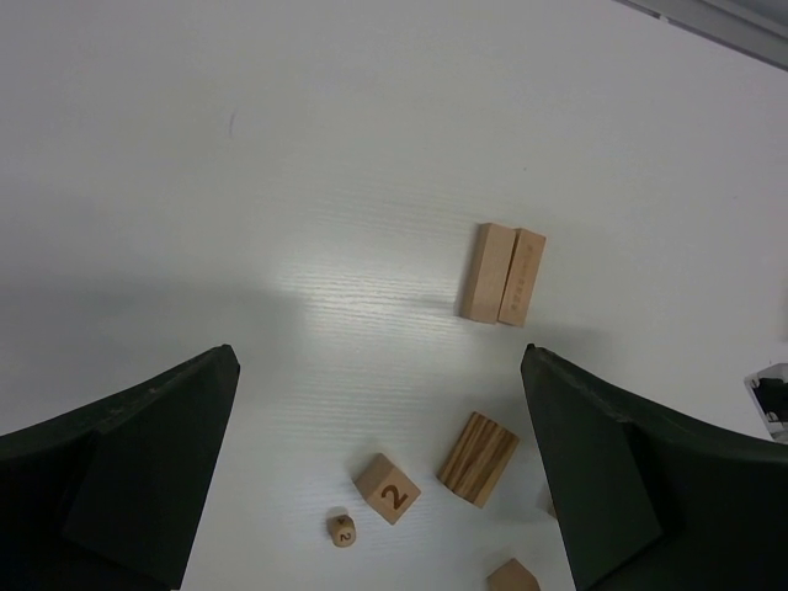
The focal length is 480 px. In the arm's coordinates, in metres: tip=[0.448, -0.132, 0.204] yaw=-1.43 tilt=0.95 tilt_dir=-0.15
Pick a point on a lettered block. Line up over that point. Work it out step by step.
Lettered block: pixel (384, 485)
Where the gripper would land: (284, 330)
Offset right in the image ≈ 0.063 m
Offset up in the image ≈ -0.107 m
Image right, in the arm's axes = (cos(yaw), sin(yaw)) = (cos(-1.43), sin(-1.43)) = (0.140, -0.990)
Image up, in the arm's axes = (-sin(yaw), cos(yaw)) = (0.990, 0.140)
Move = offset right * image right + offset up * image up = 0.063 * (0.140, -0.990) + (-0.107) * (0.990, 0.140) = (-0.097, -0.077) m
New position = tip + move = (0.448, -0.132) + (-0.097, -0.077) = (0.351, -0.209) m
Distance to move = sqrt((-0.097)^2 + (-0.077)^2) = 0.124 m
Lined up to begin with (within 0.02 m)? 0.124 >= 0.02, so no
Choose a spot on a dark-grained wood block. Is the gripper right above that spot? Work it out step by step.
Dark-grained wood block: pixel (480, 456)
Where the gripper would land: (284, 330)
Offset right in the image ≈ 0.137 m
Offset up in the image ≈ -0.095 m
Image right, in the arm's axes = (cos(yaw), sin(yaw)) = (cos(-1.43), sin(-1.43)) = (0.140, -0.990)
Image up, in the arm's axes = (-sin(yaw), cos(yaw)) = (0.990, 0.140)
Move = offset right * image right + offset up * image up = 0.137 * (0.140, -0.990) + (-0.095) * (0.990, 0.140) = (-0.075, -0.149) m
New position = tip + move = (0.448, -0.132) + (-0.075, -0.149) = (0.373, -0.281) m
Distance to move = sqrt((-0.075)^2 + (-0.149)^2) = 0.167 m
Lined up (within 0.02 m)? 0.167 >= 0.02, so no
